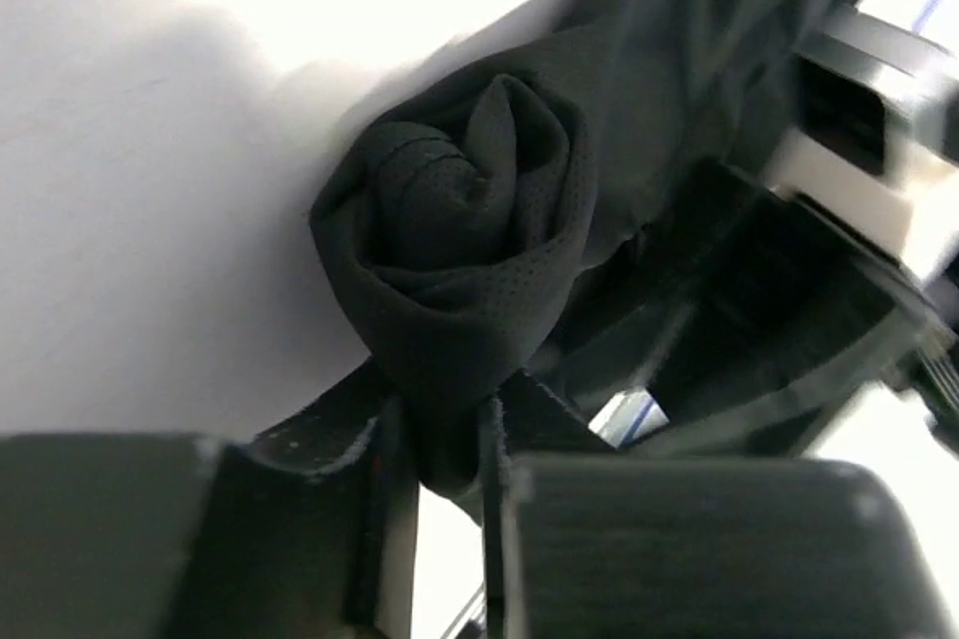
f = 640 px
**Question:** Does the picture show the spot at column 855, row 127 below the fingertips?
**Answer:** No.

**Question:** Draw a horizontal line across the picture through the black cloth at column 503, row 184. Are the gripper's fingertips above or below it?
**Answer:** The gripper's fingertips appear below the black cloth at column 503, row 184 in the picture.

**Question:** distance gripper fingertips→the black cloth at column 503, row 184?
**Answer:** The gap is 5.3 centimeters.

